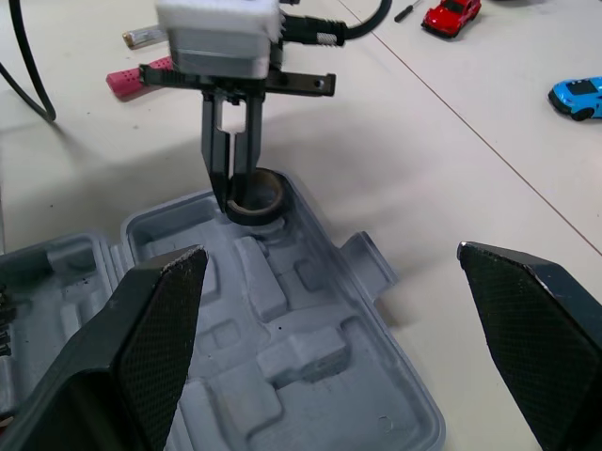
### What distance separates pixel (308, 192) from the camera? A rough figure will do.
29 cm

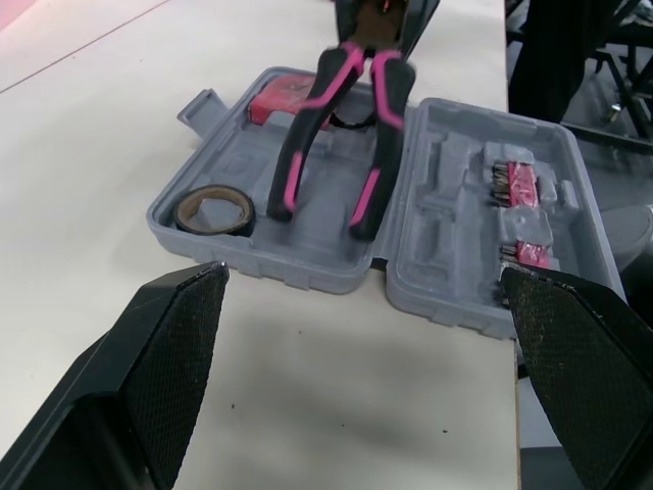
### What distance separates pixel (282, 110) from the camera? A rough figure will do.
29 cm

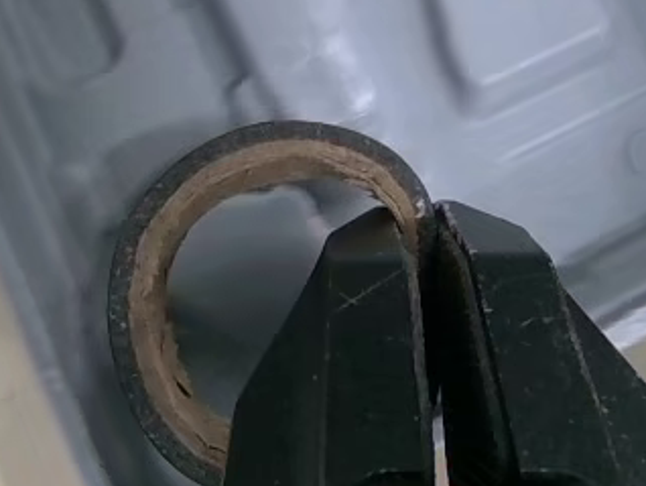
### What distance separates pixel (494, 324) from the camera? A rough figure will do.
7 cm

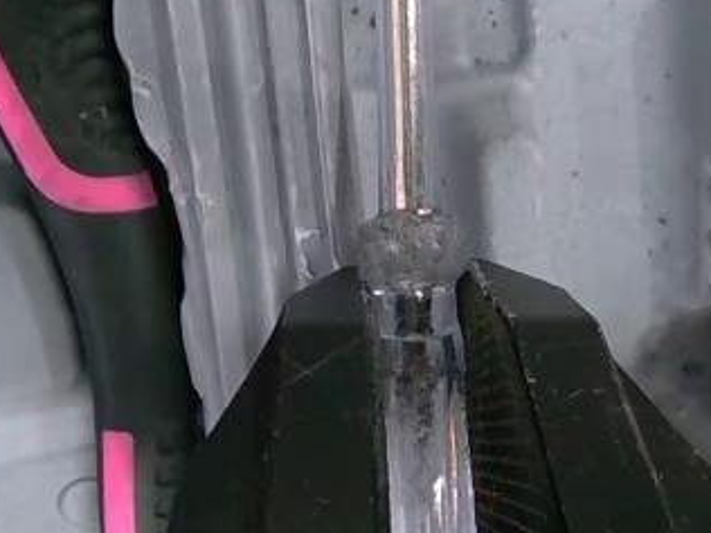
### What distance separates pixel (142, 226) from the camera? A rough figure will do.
10 cm

